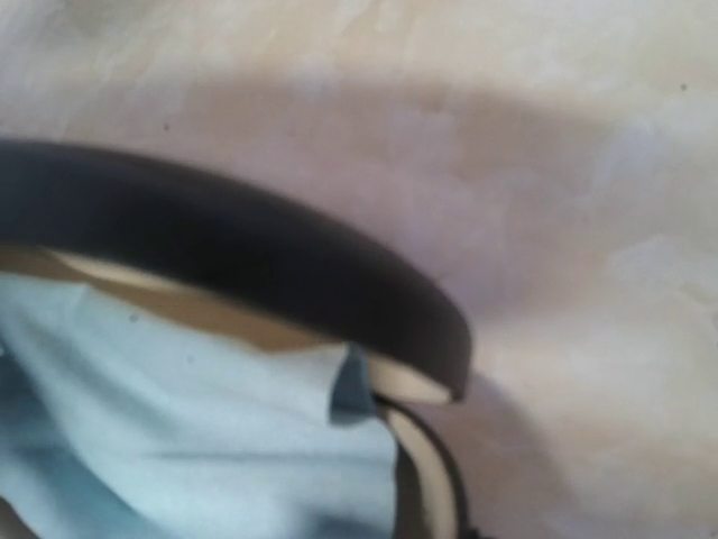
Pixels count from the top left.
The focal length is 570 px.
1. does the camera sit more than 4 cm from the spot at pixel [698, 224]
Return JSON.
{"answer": true}
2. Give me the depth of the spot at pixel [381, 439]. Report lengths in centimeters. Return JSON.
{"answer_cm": 9.8}
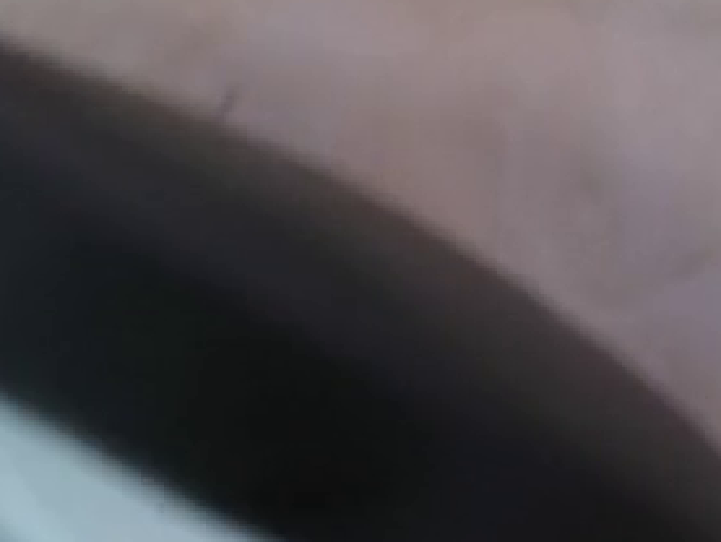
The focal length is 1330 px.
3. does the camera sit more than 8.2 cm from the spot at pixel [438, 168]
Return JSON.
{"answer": true}
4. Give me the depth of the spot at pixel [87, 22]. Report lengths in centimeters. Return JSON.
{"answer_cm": 15.7}
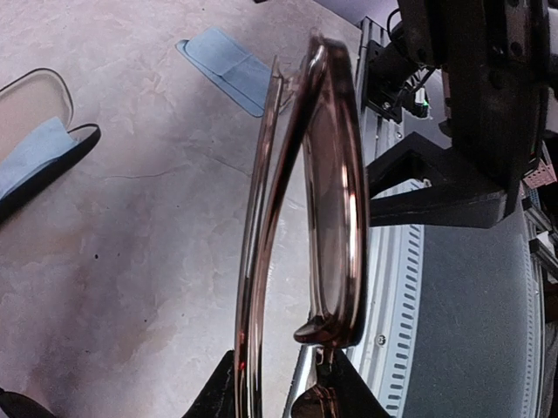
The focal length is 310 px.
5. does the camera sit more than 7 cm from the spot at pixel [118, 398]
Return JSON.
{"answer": true}
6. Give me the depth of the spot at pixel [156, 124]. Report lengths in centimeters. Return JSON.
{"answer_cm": 25.6}
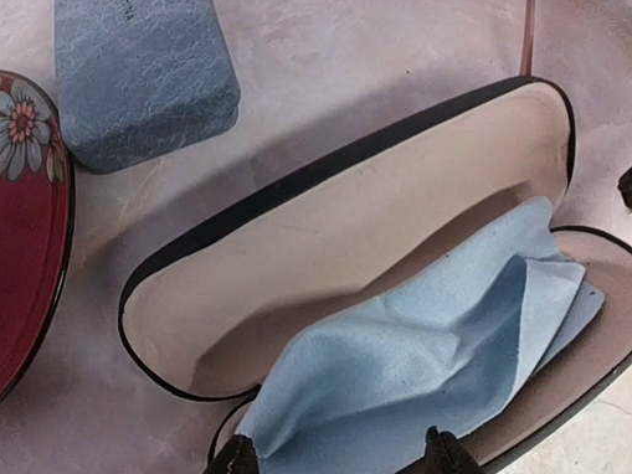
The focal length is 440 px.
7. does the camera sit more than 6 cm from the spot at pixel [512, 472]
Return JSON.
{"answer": true}
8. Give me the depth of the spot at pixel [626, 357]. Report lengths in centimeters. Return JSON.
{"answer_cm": 10.2}
